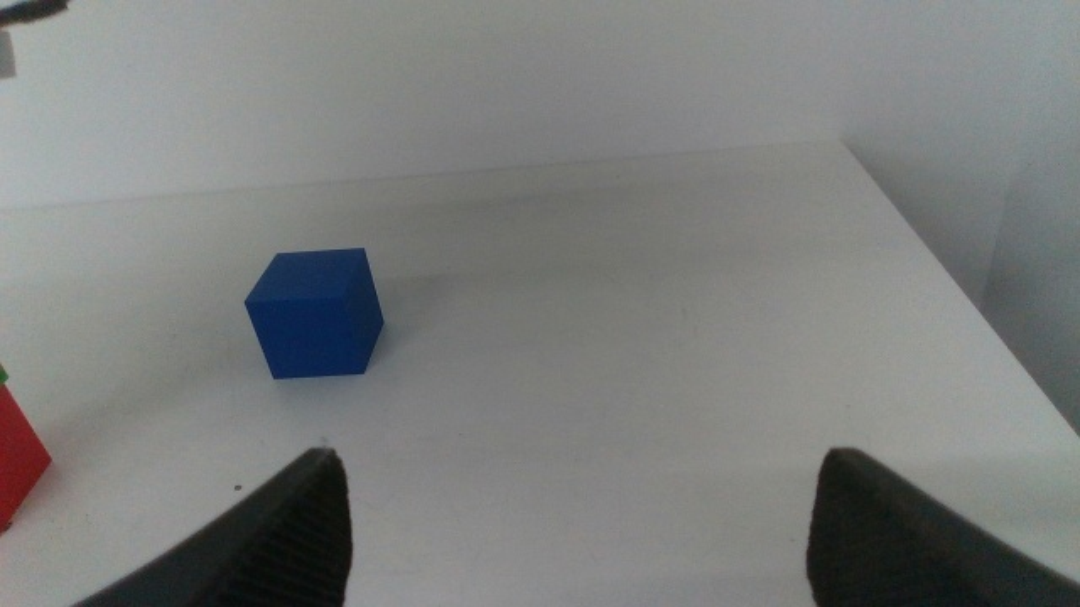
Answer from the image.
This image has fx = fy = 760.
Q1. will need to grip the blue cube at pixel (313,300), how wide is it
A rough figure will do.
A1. ~7 centimeters.

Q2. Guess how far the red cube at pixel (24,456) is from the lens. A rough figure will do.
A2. ~36 centimeters.

